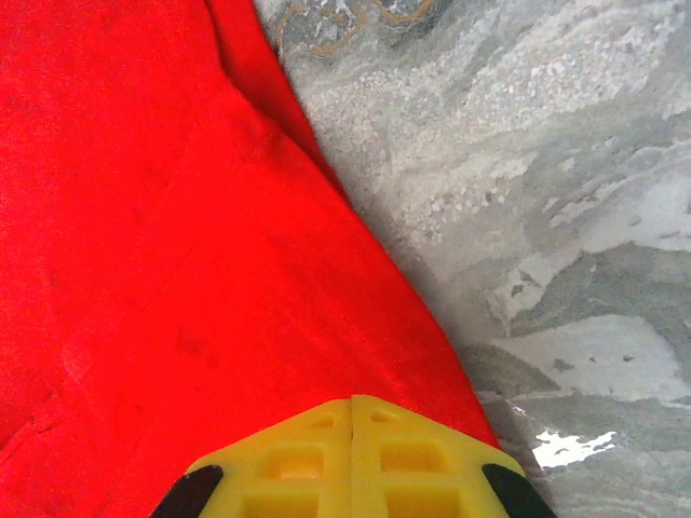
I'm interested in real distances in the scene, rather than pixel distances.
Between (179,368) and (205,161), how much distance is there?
76mm

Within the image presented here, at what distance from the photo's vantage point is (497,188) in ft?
0.320

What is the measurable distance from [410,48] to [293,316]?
0.081 m

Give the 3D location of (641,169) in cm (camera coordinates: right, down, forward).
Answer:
(5.9, -1.8, 8.4)

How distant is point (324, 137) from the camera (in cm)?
11.6

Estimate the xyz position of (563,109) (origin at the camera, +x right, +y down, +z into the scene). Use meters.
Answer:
(0.046, -0.032, 0.089)

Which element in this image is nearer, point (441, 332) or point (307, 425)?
point (307, 425)

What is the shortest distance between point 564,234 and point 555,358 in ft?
0.096

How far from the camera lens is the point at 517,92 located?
0.302 feet

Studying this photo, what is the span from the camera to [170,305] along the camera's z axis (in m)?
0.153

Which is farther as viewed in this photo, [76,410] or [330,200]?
[76,410]

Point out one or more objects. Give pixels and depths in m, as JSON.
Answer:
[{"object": "red t-shirt", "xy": [163, 270], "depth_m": 0.152}]

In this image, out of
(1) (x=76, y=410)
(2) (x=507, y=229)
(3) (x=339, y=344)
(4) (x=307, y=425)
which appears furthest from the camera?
(1) (x=76, y=410)

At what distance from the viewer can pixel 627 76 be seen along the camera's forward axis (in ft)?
0.271

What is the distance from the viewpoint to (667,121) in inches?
3.19

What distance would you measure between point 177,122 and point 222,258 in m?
0.047

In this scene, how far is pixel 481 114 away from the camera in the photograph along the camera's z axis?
9.6cm

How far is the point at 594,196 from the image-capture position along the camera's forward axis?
8.9 cm
